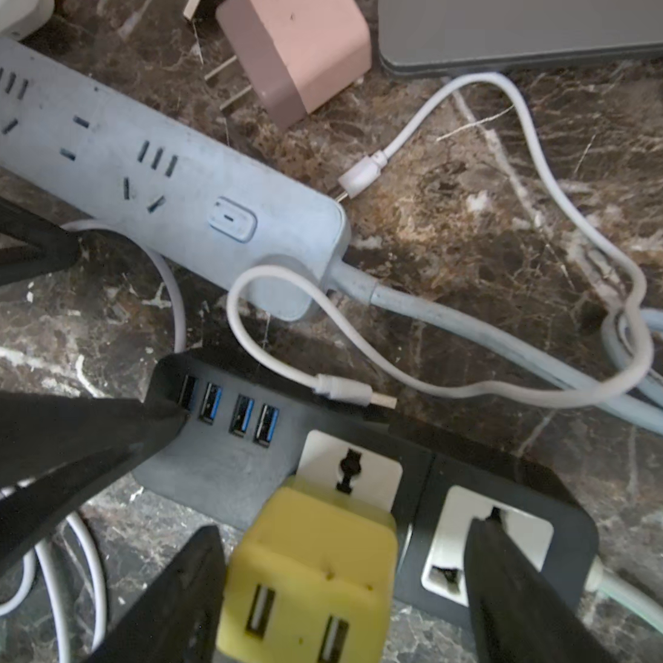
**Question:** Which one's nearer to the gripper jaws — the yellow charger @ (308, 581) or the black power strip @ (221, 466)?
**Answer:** The jaws are nearer to one of the yellow charger @ (308, 581) and the black power strip @ (221, 466), namely the yellow charger.

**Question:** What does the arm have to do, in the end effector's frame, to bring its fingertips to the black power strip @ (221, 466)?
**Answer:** Measured from the fingertips in the tool frame, the black power strip @ (221, 466) lies 4.5 cm left, 2.2 cm down and 4.3 cm forward.

